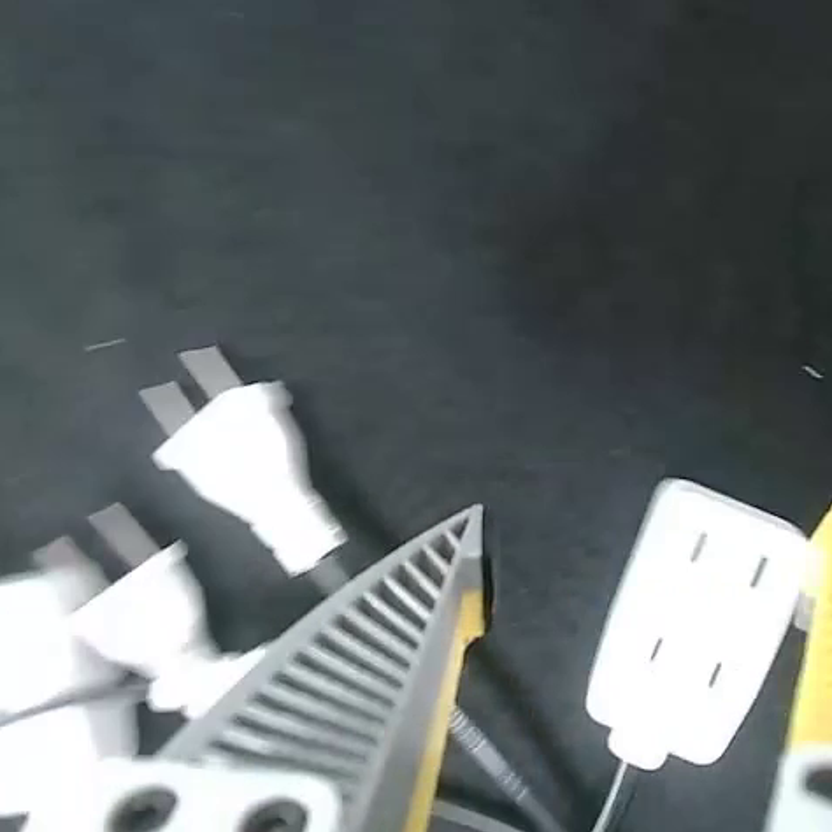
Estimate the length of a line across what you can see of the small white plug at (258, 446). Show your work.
Physical size ≈ 2.6 cm
Opposite edges: (213, 502), (287, 412)
Apparent size = sqrt((287 - 213)^2 + (502 - 412)^2) = 117 px
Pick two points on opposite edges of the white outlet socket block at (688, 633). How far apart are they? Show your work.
Physical size ≈ 3.2 cm
Opposite edges: (613, 605), (771, 665)
Apparent size = sqrt((771 - 613)^2 + (665 - 605)^2) = 169 px
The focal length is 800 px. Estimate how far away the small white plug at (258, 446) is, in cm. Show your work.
Depth = focal length * physical size / apparent size = 800 * 2.6 / 117 = 17.8 cm
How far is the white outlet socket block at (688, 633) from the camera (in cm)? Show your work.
Depth = focal length * physical size / apparent size = 800 * 3.2 / 169 = 15.1 cm
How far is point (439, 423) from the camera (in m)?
0.170
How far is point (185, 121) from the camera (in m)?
0.170
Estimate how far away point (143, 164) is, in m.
0.172
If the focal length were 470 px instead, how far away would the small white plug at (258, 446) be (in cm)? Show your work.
Depth = focal length * physical size / apparent size = 470 * 2.6 / 117 = 10.4 cm
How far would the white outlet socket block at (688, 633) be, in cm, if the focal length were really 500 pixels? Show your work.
Depth = focal length * physical size / apparent size = 500 * 3.2 / 169 = 9.5 cm
